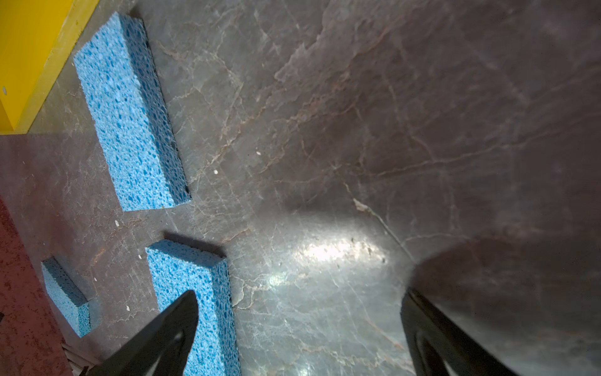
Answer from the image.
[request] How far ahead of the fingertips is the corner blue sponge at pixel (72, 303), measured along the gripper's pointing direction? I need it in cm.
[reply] Close to 15.9 centimetres.
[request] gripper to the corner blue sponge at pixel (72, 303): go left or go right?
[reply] Left!
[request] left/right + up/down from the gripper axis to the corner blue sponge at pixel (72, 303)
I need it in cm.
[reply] You'd move 34.9 centimetres to the left and 22.0 centimetres down.
